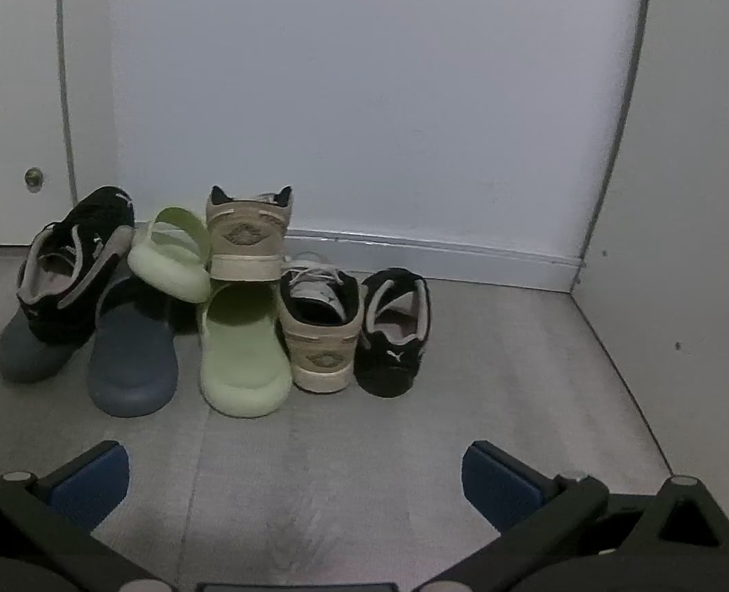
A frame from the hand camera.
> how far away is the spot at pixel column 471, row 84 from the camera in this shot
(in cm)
65 centimeters
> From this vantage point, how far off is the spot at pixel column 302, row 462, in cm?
47 centimeters
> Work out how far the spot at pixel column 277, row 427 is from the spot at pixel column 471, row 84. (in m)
0.51 meters
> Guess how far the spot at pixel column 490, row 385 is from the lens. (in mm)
610 millimeters
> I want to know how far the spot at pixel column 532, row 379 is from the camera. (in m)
0.63 meters
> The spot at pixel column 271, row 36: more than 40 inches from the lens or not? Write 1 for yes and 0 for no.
0
